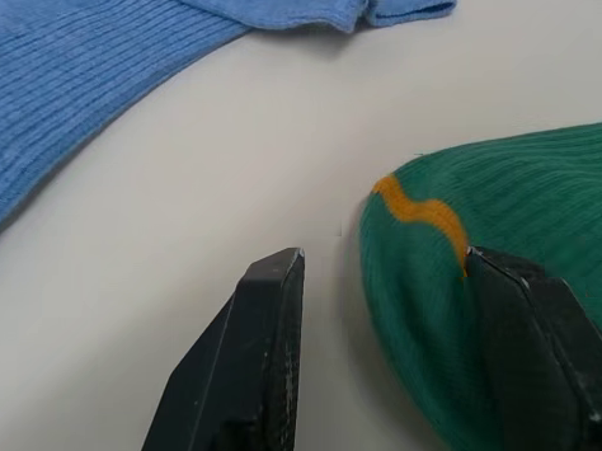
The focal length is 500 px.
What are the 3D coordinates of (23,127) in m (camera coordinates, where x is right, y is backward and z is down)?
(-0.064, -0.122, -0.023)

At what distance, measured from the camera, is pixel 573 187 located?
107mm

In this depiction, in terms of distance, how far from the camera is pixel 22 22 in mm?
142

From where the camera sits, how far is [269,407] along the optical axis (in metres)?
0.063

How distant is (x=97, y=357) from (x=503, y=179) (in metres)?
0.092

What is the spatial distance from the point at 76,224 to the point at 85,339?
2.8cm

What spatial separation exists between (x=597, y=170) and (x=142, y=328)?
0.108m

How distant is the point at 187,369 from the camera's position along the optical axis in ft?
0.218

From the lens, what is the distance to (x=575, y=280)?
99mm

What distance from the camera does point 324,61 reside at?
0.155 metres

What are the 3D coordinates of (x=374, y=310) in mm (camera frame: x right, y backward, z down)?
(14, -95, 16)

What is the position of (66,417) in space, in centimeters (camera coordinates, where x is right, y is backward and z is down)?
(-4.4, -9.9, 3.6)

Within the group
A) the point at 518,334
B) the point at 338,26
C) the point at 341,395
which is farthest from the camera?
the point at 338,26

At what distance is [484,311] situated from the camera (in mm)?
84

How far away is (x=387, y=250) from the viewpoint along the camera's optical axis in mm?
99

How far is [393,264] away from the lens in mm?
97

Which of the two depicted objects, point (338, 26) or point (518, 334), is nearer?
point (518, 334)

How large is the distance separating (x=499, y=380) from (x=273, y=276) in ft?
0.127

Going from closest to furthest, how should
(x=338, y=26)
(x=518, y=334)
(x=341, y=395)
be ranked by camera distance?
(x=518, y=334)
(x=341, y=395)
(x=338, y=26)

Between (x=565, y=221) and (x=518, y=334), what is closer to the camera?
(x=518, y=334)

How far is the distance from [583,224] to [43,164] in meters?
0.120

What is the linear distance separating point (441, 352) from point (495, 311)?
1.5cm

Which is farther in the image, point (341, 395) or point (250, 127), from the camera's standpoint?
point (250, 127)
